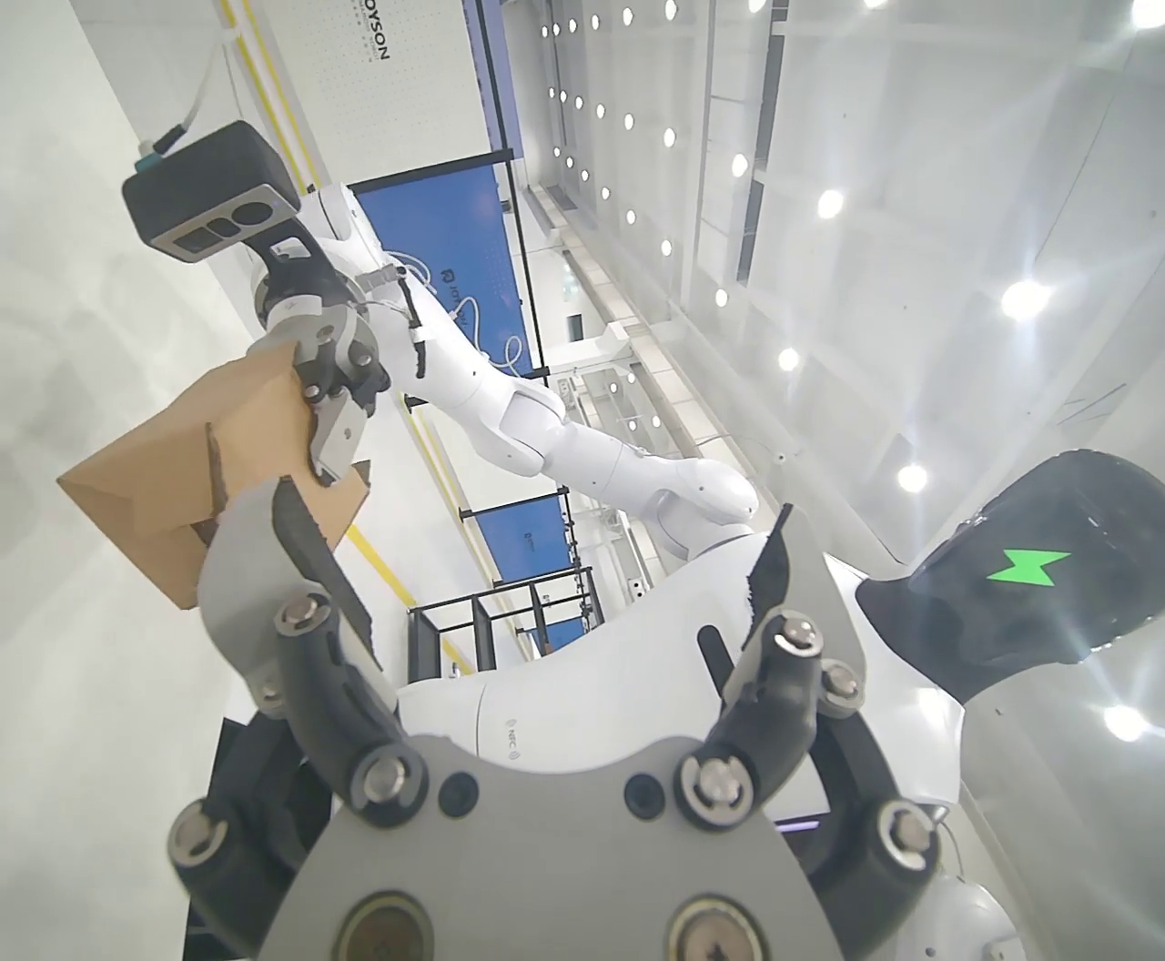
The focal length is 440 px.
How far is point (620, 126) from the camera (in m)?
6.034
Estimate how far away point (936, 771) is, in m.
0.324
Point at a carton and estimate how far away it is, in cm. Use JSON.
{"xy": [166, 473], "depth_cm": 16.4}
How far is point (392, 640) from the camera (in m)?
2.160
